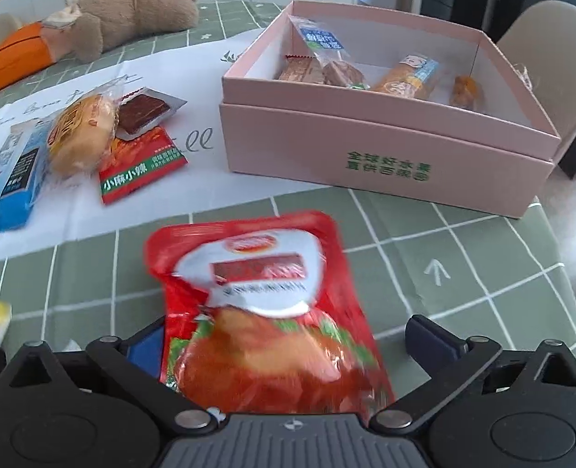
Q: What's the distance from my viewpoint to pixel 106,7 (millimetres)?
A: Roughly 340 mm.
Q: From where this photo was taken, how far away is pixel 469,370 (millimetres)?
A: 67 mm from the camera.
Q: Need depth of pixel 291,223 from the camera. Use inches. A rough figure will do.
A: Looks like 6 in.
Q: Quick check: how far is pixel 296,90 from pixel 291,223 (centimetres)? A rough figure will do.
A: Just about 7 cm.
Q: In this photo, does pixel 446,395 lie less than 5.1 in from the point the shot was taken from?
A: yes
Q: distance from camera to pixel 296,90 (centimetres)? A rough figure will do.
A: Approximately 16 cm.
